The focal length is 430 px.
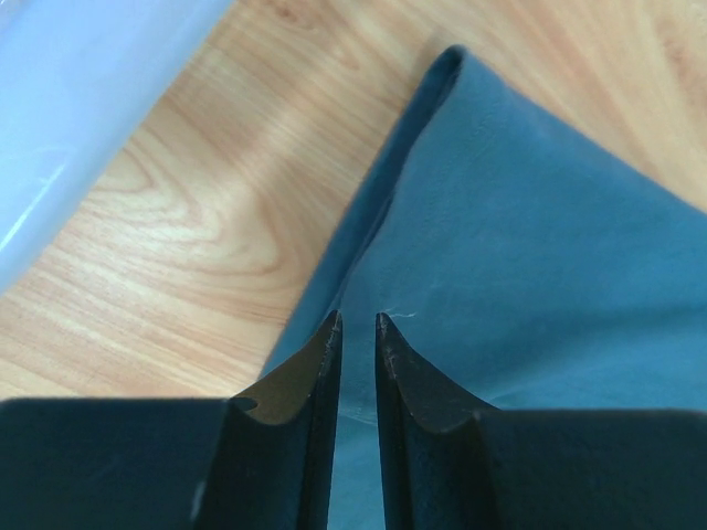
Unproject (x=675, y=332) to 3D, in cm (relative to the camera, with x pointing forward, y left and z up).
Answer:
(20.1, -14.9, -3.1)

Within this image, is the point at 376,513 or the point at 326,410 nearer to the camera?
the point at 326,410

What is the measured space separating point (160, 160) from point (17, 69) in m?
0.043

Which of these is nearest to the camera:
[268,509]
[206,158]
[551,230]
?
[268,509]

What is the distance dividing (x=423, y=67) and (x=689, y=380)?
0.201 meters

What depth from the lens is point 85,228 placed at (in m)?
0.137

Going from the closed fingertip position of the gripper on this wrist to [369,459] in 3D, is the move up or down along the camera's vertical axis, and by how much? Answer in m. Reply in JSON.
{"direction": "down", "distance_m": 0.062}

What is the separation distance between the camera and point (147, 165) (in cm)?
13.7

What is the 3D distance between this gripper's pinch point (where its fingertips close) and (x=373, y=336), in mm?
21

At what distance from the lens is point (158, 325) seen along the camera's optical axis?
0.493 ft

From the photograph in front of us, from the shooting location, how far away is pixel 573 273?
18.0 cm

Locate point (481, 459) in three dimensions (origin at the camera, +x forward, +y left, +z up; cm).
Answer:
(3.3, -0.9, -1.5)

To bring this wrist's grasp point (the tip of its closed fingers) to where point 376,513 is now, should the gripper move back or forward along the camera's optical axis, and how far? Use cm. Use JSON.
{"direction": "forward", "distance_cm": 4.3}

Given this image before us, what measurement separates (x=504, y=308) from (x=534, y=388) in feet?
0.143

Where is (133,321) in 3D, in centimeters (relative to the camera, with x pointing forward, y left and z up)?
(14.8, 7.9, -1.9)

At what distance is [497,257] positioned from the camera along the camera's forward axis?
0.169 meters

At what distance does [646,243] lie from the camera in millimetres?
183

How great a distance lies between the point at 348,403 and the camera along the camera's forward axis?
173mm

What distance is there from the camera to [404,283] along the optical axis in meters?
0.164

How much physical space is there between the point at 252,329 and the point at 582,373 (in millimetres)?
148

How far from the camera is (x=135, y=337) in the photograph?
149mm

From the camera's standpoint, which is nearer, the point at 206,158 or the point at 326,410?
the point at 326,410

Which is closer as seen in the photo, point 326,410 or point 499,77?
point 326,410

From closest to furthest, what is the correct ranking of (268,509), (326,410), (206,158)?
(268,509)
(326,410)
(206,158)

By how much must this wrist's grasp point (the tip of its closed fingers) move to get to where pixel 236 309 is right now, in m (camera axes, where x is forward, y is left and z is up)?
(0.006, 0.044, 0.005)

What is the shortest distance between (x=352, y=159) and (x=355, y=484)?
5.34 inches

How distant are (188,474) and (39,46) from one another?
0.142 metres
